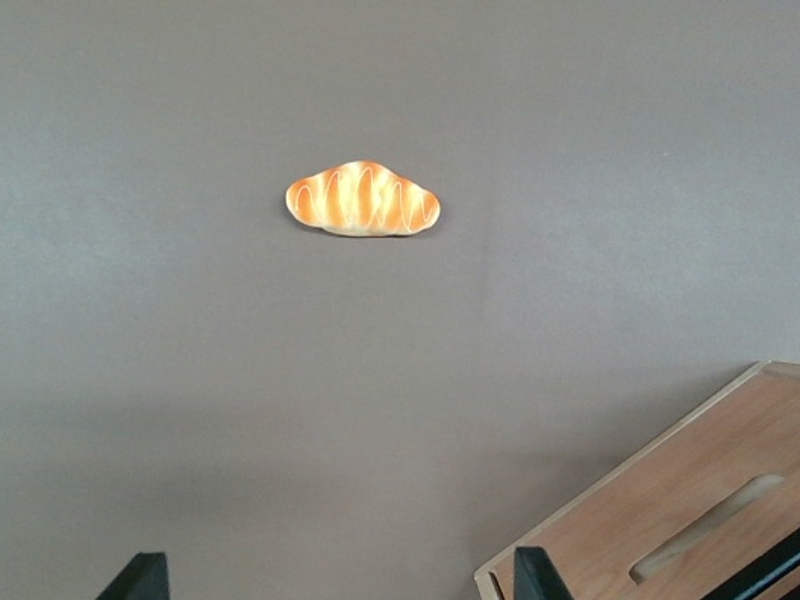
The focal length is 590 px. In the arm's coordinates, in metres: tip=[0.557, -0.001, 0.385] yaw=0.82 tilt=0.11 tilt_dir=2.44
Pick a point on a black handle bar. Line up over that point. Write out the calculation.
Black handle bar: pixel (788, 565)
Spot straight below the gripper: (368, 376)
Offset right in the image ≈ 0.218 m
Offset up in the image ≈ -0.072 m
Image right, in the arm's axes = (cos(yaw), sin(yaw)) = (cos(0.82), sin(0.82)) = (0.682, 0.731)
Image up, in the arm's axes = (-sin(yaw), cos(yaw)) = (-0.731, 0.682)
Move = offset right * image right + offset up * image up = 0.218 * (0.682, 0.731) + (-0.072) * (-0.731, 0.682) = (0.201, 0.110) m
Goal = tip + move = (0.557, -0.001) + (0.201, 0.110) = (0.758, 0.109) m
Distance to move = sqrt(0.201^2 + 0.110^2) = 0.229 m
Lined up before moving (within 0.02 m)? 0.229 >= 0.02, so no
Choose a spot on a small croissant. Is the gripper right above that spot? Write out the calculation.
Small croissant: pixel (361, 199)
Spot straight below the gripper: (368, 376)
Offset right in the image ≈ -0.004 m
Offset up in the image ≈ 0.154 m
Image right, in the arm's axes = (cos(yaw), sin(yaw)) = (cos(0.82), sin(0.82)) = (0.682, 0.731)
Image up, in the arm's axes = (-sin(yaw), cos(yaw)) = (-0.731, 0.682)
Move = offset right * image right + offset up * image up = -0.004 * (0.682, 0.731) + 0.154 * (-0.731, 0.682) = (-0.115, 0.102) m
Goal = tip + move = (0.557, -0.001) + (-0.115, 0.102) = (0.442, 0.101) m
Distance to move = sqrt((-0.115)^2 + 0.102^2) = 0.154 m
Lined up (within 0.02 m)? 0.154 >= 0.02, so no
